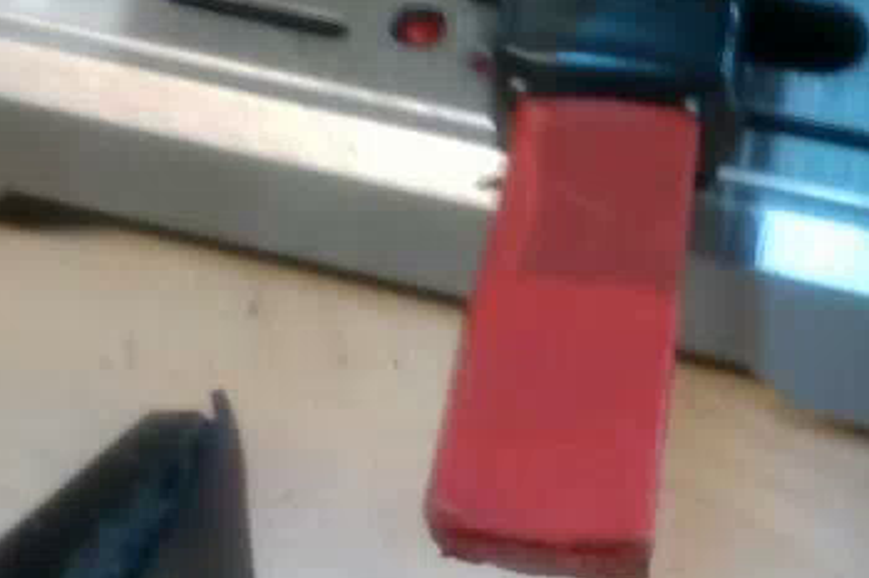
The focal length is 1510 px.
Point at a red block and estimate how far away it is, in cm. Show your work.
Position in the image: (552, 442)
Edge pixels: (467, 325), (674, 349)
Span in pixels = sqrt((674 - 467)^2 + (349 - 325)^2) = 208 px
True span ≈ 2.0 cm
Distance from the camera = focal length * true span / span in pixels = 1510 * 2.0 / 208 = 14.5 cm
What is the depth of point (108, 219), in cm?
33.1
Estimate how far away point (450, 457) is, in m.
0.14
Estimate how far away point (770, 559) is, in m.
0.29
